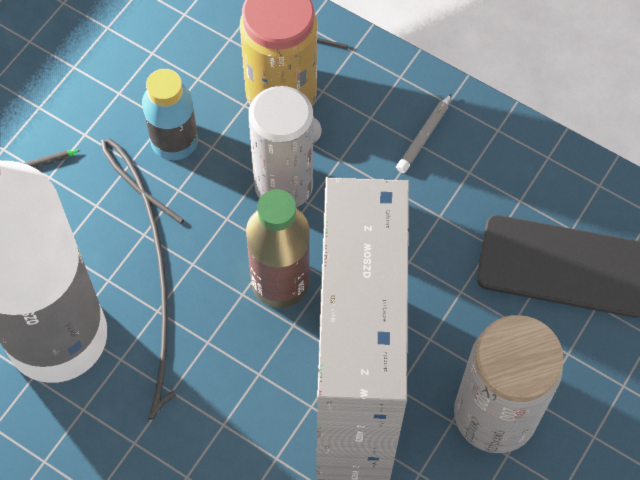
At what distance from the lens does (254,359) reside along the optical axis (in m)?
1.126

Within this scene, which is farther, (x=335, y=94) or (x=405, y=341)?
(x=335, y=94)

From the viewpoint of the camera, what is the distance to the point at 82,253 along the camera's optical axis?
116.7cm

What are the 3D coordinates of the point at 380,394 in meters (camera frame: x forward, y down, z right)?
(0.887, 0.104, 0.041)

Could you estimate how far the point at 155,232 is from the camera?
117.0cm

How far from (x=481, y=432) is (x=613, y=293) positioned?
19.1 centimetres

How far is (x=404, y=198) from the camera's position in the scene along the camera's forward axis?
0.950 meters

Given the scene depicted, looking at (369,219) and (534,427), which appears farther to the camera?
(534,427)

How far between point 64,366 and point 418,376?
298 millimetres

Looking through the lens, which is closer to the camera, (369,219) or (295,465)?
(369,219)

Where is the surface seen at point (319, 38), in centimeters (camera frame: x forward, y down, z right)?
(126.0, -19.3, 0.0)

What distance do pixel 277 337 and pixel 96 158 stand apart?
24.4 centimetres

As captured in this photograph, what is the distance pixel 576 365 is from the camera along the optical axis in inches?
44.31

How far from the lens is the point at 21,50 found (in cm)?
125.7

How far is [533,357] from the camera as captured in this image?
38.32 inches

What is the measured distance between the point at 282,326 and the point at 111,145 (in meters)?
0.238

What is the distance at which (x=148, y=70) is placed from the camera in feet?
4.096
